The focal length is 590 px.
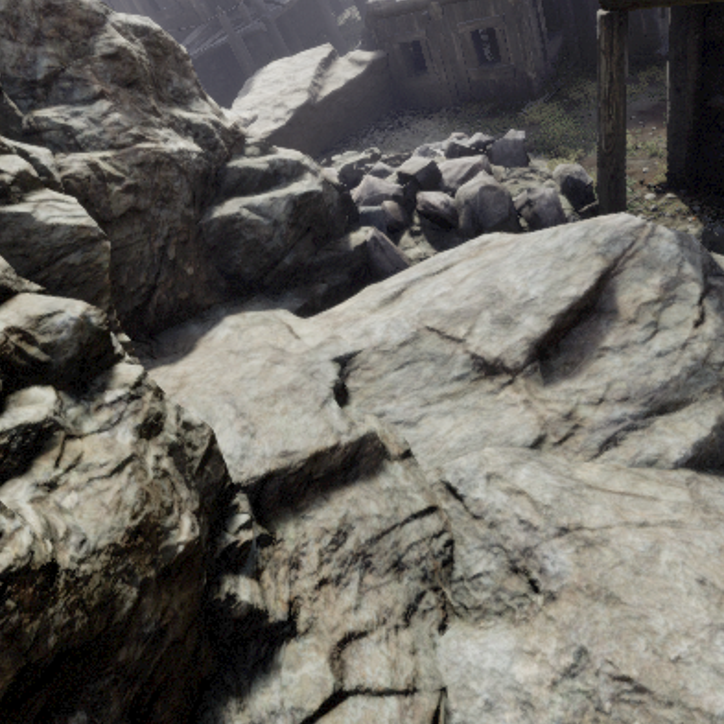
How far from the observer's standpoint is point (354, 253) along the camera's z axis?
9.73 metres

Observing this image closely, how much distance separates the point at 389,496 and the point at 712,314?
13.2 ft

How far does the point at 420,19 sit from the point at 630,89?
570cm

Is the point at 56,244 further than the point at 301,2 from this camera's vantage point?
No

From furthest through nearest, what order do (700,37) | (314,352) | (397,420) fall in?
1. (700,37)
2. (314,352)
3. (397,420)

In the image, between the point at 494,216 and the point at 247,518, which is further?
the point at 494,216

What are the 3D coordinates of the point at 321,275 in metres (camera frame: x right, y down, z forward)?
(-0.57, -1.38, 9.44)

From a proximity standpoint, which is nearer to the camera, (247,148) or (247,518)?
(247,518)

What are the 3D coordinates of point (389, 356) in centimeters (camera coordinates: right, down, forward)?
(36, -7, 677)

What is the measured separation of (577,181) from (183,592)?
9346 mm

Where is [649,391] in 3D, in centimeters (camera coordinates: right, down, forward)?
(296, 30, 569)

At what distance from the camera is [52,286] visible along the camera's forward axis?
196 inches

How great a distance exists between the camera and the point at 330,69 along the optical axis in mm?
16520

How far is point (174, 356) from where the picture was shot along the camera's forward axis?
6836mm

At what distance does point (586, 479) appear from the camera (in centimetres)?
508

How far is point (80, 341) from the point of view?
3913 mm

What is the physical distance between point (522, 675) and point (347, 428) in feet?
8.41

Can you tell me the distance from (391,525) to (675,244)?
184 inches

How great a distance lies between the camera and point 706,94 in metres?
8.81

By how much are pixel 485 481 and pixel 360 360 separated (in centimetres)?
228

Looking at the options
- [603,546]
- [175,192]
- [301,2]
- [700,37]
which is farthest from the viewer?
[301,2]

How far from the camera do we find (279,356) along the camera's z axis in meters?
6.75

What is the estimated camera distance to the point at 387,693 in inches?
158
